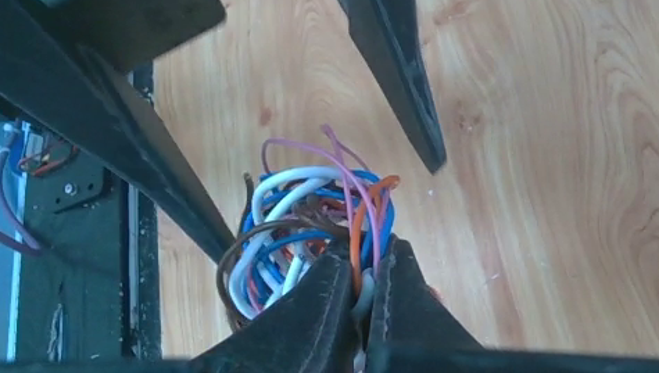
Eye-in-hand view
Let me know how far beyond the spot at x=490, y=124 the spot at x=292, y=47 sits along the viewing direction. Use a full sentence.
Answer: Subtracting the depth of the spot at x=490, y=124 from that of the spot at x=292, y=47 gives 107 millimeters.
depth of the spot at x=519, y=143
Use a full sentence.
Answer: The spot at x=519, y=143 sits 380 millimeters from the camera.
Identify whichever of the spot at x=237, y=352 and the spot at x=38, y=308 lies farther from the camera. Use a full sentence.
Answer: Comparing the spot at x=38, y=308 and the spot at x=237, y=352, the more distant object is the spot at x=38, y=308.
Tell me the distance from the viewpoint to the spot at x=471, y=61. Use a full sentence.
Answer: From the viewpoint of this photo, the spot at x=471, y=61 is 415 millimeters away.
Judging from the image, how far is the spot at x=648, y=111 from the spot at x=490, y=124? Use a full sentence.
Answer: As the crow flies, the spot at x=648, y=111 to the spot at x=490, y=124 is 98 millimeters.
The spot at x=38, y=308 is how far from the spot at x=292, y=47? Use a full sentence.
Answer: distance from the spot at x=292, y=47 to the spot at x=38, y=308 is roughly 317 millimeters
What's the camera's distance to the spot at x=648, y=111? Use a full sentence.
Answer: The distance between the camera and the spot at x=648, y=111 comes out to 345 millimeters.
